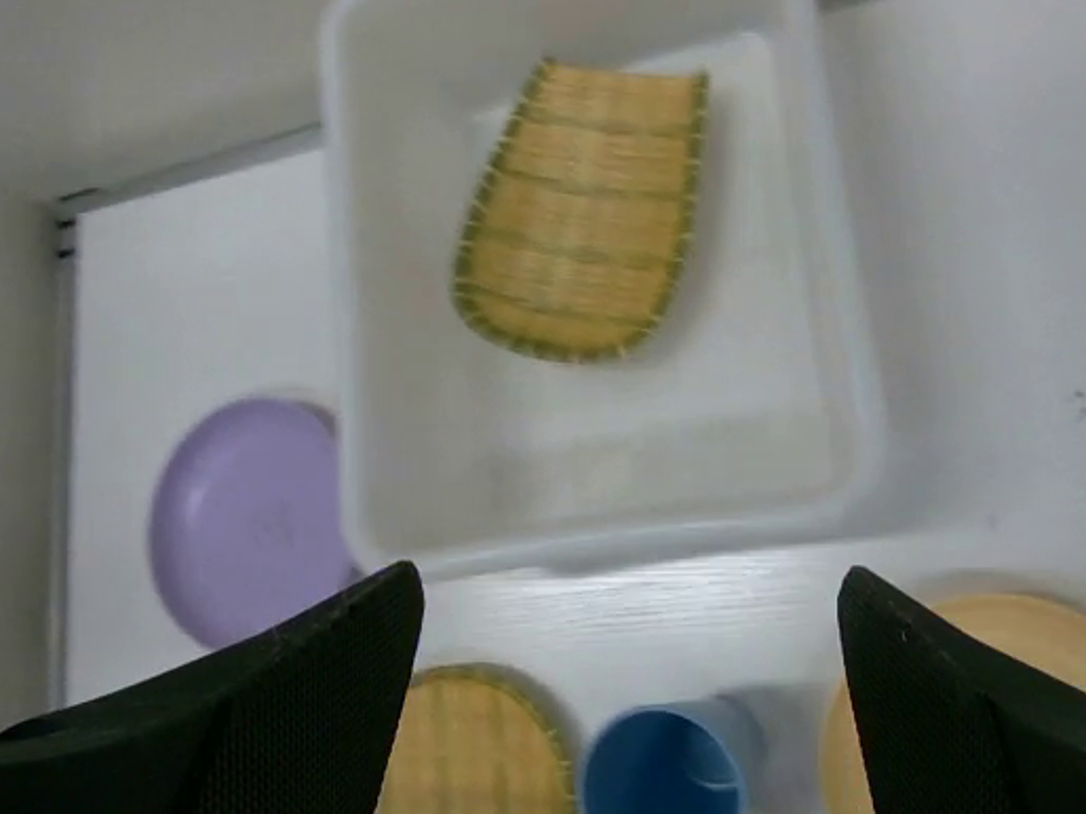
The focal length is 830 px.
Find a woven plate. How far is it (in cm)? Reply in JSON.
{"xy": [572, 249], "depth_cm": 58.4}
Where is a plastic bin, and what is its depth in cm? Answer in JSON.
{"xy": [737, 435], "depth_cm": 54.6}
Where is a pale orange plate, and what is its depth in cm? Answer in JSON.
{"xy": [1055, 640], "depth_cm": 46.9}
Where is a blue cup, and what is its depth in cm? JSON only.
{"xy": [671, 768], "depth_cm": 49.4}
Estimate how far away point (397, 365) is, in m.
0.527
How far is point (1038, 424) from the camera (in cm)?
49.3
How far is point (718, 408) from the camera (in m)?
0.552
